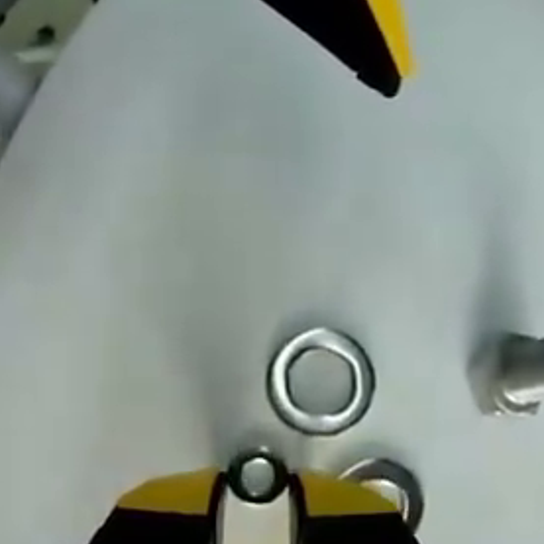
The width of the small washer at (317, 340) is 3.5 centimeters.
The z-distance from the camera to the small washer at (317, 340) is 13.6 centimeters.
